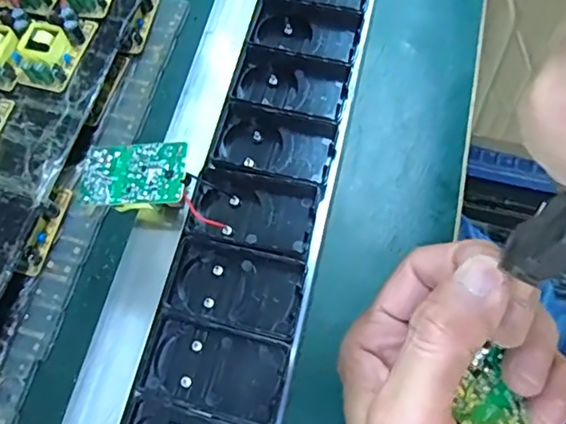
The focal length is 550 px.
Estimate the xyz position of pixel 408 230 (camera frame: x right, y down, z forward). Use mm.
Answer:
(87, 12, 389)

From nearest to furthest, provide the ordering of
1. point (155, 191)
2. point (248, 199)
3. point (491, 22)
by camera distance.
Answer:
point (155, 191) → point (248, 199) → point (491, 22)

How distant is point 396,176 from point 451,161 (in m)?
0.043

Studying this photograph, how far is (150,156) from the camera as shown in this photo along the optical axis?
0.306 metres

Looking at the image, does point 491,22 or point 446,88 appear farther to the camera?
point 491,22

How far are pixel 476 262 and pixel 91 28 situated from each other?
33.3 cm

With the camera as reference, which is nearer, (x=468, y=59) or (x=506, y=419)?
(x=506, y=419)

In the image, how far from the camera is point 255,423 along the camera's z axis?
11.17 inches

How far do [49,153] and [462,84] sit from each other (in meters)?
0.311

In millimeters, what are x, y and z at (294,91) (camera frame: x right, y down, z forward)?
(7, -79, 354)

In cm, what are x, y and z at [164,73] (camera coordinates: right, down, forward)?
(-9.6, -11.2, 43.4)

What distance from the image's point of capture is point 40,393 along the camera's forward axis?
35.4 cm

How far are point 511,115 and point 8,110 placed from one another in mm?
515

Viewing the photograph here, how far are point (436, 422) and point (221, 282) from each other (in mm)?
163

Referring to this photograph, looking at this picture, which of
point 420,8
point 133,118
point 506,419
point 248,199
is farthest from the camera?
point 420,8

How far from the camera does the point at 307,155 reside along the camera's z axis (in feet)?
1.100

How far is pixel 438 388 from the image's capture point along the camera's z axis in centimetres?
17.5

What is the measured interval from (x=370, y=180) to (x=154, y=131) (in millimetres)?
170

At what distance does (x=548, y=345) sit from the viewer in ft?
0.675

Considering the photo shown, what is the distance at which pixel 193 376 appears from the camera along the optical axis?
0.970 ft

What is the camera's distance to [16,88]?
382 millimetres

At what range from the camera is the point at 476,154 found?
80.2cm
